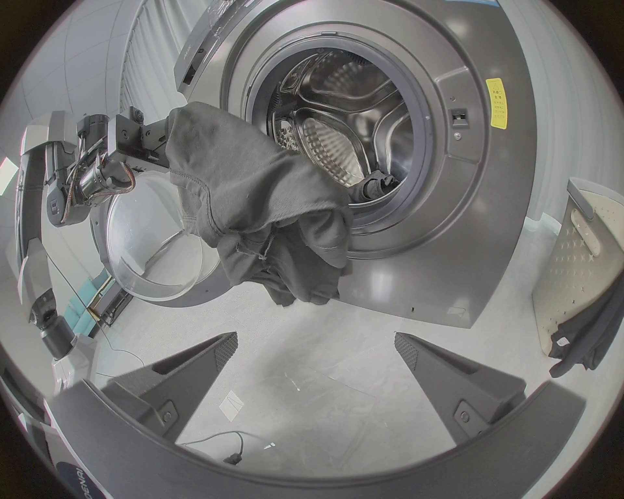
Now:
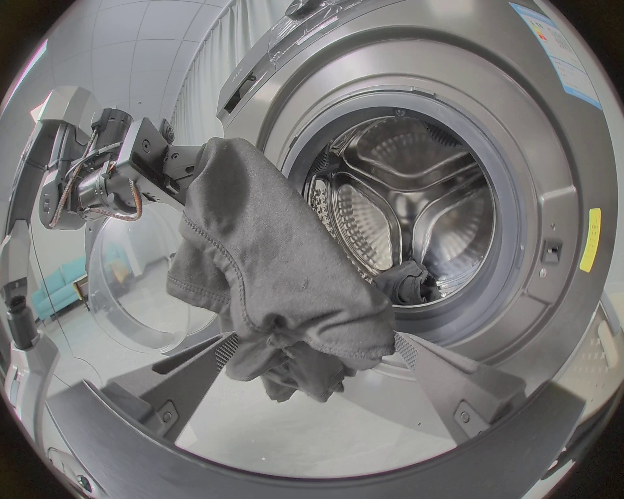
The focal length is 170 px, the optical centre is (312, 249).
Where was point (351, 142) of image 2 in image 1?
[304, 80]
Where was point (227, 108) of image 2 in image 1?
[186, 81]
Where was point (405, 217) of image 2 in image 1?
[366, 136]
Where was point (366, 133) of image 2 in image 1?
[315, 68]
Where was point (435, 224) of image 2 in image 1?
[392, 134]
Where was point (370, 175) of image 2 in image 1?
[327, 105]
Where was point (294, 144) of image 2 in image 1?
[250, 93]
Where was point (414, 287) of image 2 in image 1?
[377, 186]
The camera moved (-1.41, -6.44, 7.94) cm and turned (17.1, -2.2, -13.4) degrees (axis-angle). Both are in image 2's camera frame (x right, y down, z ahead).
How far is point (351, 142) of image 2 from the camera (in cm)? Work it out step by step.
Same point in image 1: (304, 80)
Lens distortion: too large to triangulate
Depth ≈ 43.2 cm
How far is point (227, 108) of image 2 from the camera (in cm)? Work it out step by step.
Same point in image 1: (186, 81)
Lens distortion: too large to triangulate
Depth ≈ 26.2 cm
